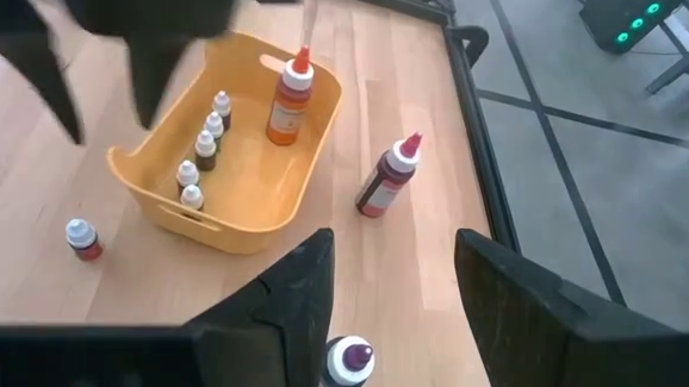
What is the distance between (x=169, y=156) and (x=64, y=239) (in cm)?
10.8

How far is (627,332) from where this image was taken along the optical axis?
0.05m

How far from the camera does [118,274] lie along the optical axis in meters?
0.31

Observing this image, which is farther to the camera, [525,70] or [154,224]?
[525,70]

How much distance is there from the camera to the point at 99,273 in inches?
12.14

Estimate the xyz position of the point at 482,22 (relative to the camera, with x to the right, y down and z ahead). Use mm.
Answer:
(931, -1161, 2573)

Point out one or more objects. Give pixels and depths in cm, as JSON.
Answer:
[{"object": "orange squeeze bottle", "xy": [289, 95], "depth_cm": 36.7}, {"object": "maroon squeeze bottle", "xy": [386, 178], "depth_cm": 36.2}]

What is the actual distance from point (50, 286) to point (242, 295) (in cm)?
30.7

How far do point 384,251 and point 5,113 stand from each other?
1.236 ft

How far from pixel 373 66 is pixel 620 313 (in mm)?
538

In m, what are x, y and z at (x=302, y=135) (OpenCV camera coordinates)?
(-0.047, -0.065, 0.429)

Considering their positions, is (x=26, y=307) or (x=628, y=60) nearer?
(x=26, y=307)

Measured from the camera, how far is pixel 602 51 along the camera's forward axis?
9.461 feet

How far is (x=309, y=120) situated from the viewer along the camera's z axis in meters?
0.42

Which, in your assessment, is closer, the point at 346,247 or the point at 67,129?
the point at 67,129

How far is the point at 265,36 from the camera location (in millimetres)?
519

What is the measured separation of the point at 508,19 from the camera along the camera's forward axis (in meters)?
2.71

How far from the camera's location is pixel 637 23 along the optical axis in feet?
9.29
